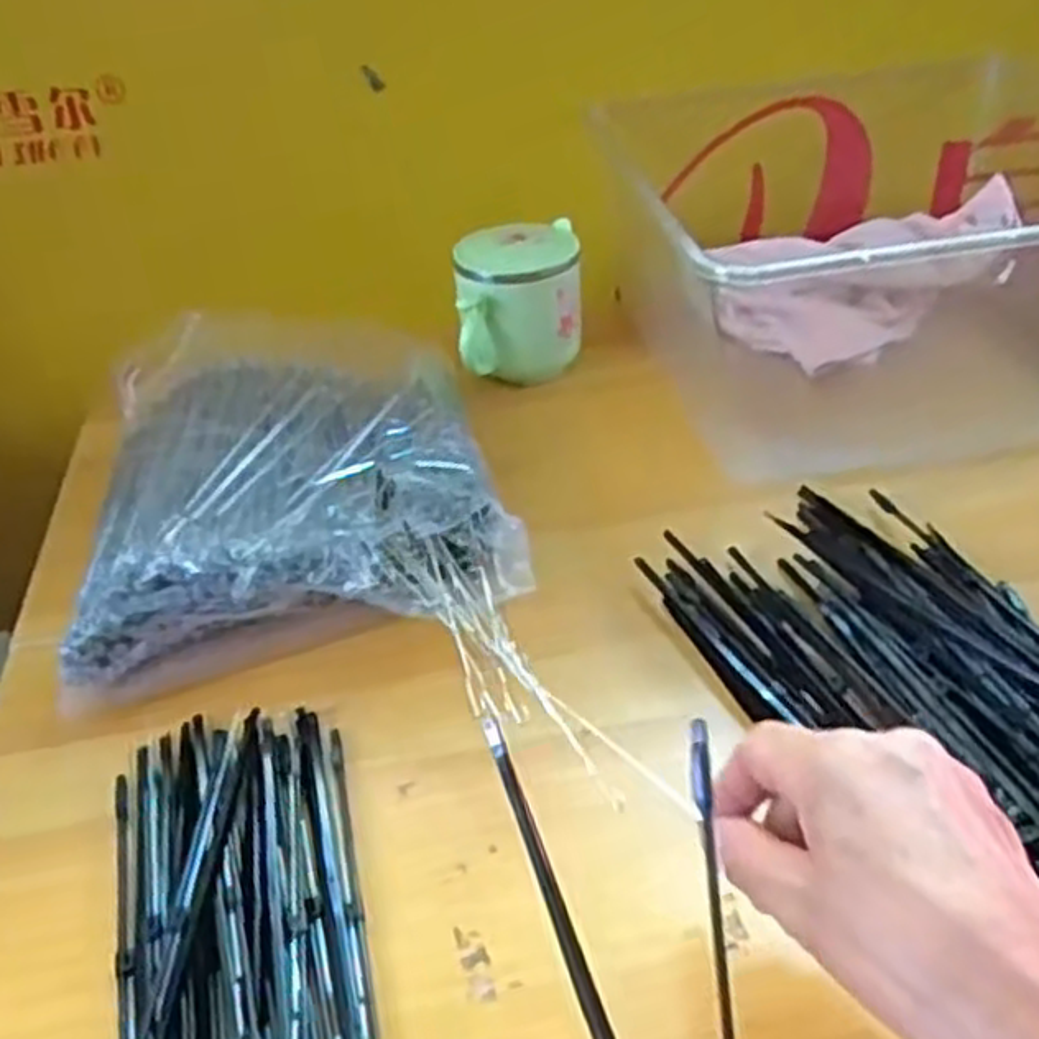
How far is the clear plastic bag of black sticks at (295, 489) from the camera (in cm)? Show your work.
Edges: (79, 587), (535, 584)
True size: about 24.3 cm
Apparent size = sqrt((535 - 79)^2 + (587 - 584)^2) = 456 px
Focal length: about 1070 px
Depth = focal length * true size / apparent size = 1070 * 24.3 / 456 = 57.0 cm
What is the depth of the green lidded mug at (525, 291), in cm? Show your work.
Edges: (516, 222), (516, 384)
True size: about 10.5 cm
Apparent size = 384 - 222 = 162 px
Depth = focal length * true size / apparent size = 1070 * 10.5 / 162 = 69.4 cm
